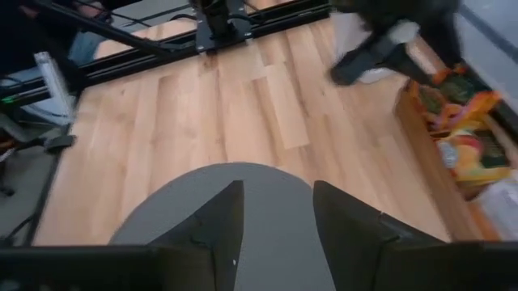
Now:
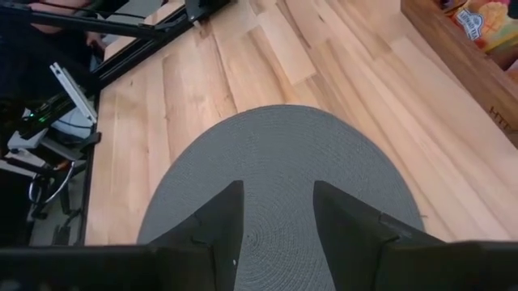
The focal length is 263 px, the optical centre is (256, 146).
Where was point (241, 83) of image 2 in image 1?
[236, 131]
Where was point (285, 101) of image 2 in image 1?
[276, 164]
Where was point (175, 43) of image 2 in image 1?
[177, 65]
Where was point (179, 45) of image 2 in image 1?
[181, 69]
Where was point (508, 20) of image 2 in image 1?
[477, 166]
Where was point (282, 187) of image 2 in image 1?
[257, 252]
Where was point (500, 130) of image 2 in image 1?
hidden
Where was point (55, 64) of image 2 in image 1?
[44, 52]
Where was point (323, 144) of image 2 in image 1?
[303, 219]
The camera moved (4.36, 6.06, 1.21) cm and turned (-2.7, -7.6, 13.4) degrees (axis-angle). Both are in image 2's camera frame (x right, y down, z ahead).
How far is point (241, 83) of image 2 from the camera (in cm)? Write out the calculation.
Same point in image 1: (236, 131)
Lens distortion: small
With the camera's turn undone = (236, 131) rotated by (2.7, 7.6, -13.4) degrees = (266, 120)
Shift in y = 120 - 83 = 37 px
Pixels from centre = 120 - 146 = -26 px
Depth = (focal length * move down - pixels from centre * move ahead) / shift = (263 * 6.06 - (-26) * 1.21) / 37 = (1593.78 - (-31.46)) / 37 = 1625.24 / 37 = 43.9 cm
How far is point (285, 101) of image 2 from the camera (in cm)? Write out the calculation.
Same point in image 1: (276, 164)
Lens distortion: small
With the camera's turn undone = (276, 164) rotated by (2.7, 7.6, -13.4) degrees = (314, 143)
Shift in y = 143 - 101 = 42 px
Pixels from centre = 143 - 146 = -3 px
Depth = (focal length * move down - pixels from centre * move ahead) / shift = (263 * 6.06 - (-3) * 1.21) / 42 = (1593.78 - (-3.63)) / 42 = 1597.41 / 42 = 38.0 cm
